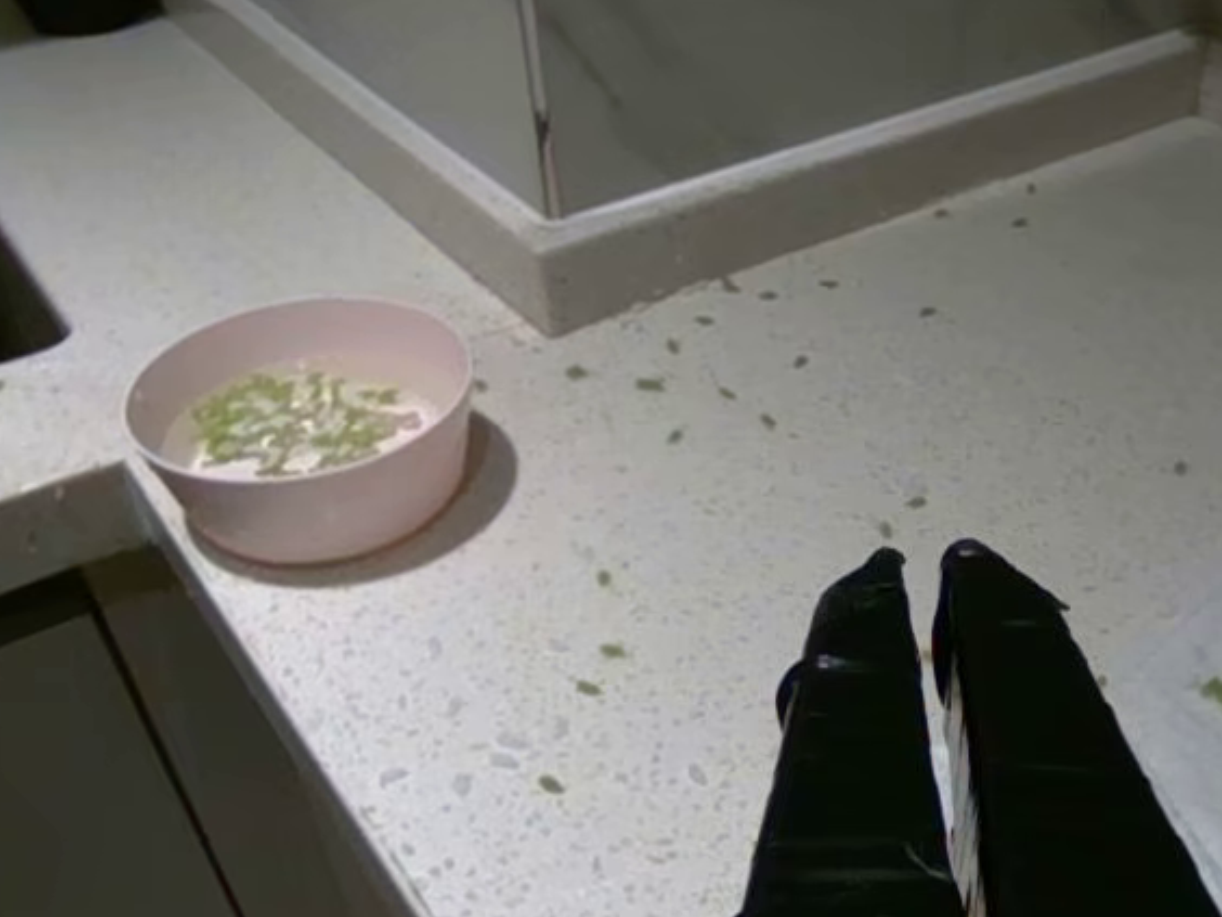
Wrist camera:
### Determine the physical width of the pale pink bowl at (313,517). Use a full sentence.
Edge to edge, the pale pink bowl at (313,517) spans 12.0 cm.

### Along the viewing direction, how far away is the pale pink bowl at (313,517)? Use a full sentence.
The camera is separated from the pale pink bowl at (313,517) by 46.4 cm.

